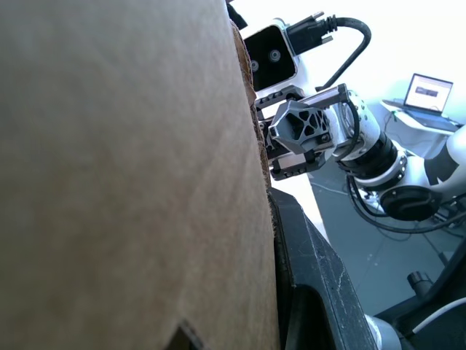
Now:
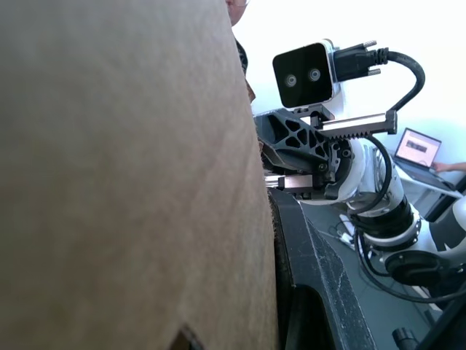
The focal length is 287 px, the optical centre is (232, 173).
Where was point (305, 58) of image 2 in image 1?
moved
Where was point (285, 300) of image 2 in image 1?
on the gripper
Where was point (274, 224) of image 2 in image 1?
on the gripper
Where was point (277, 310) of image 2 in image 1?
on the gripper
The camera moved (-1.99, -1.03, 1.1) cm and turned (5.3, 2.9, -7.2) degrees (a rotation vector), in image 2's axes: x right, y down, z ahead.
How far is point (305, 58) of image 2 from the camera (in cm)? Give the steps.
In image 1: it moved, so can't triangulate
Depth ≈ 20.1 cm
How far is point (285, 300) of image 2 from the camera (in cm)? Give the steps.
In image 1: it moves with the camera, so can't triangulate
Depth ≈ 6.0 cm
